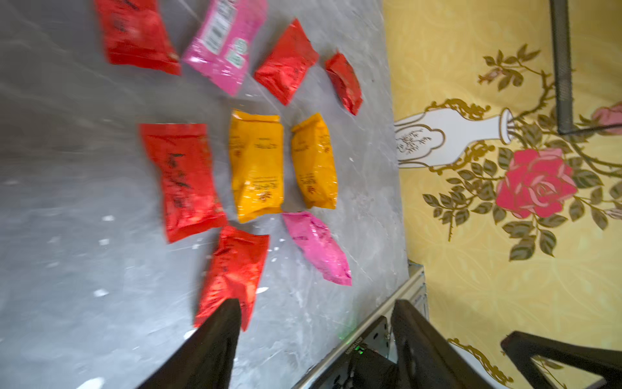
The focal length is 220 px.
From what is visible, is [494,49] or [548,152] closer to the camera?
[548,152]

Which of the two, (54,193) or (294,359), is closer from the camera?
(54,193)

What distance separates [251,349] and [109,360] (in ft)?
0.440

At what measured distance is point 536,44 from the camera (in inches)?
15.34

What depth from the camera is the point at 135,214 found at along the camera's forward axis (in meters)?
0.194

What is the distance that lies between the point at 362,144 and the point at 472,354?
557 millimetres

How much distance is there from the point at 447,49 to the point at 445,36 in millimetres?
27

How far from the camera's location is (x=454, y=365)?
6.2 centimetres

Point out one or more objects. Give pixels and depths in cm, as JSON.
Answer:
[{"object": "red sachet", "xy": [232, 269], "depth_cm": 21.7}]

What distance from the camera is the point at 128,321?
18.7 centimetres

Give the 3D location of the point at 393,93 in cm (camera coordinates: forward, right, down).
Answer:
(58.1, 21.6, -23.8)

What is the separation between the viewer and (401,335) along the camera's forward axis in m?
0.082

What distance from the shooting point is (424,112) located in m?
0.535

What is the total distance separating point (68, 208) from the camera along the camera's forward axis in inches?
6.57

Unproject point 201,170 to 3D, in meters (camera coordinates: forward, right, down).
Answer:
(0.202, -0.104, -0.016)

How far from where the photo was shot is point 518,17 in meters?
0.401

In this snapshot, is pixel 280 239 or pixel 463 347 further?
pixel 463 347

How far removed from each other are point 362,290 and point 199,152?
355 mm
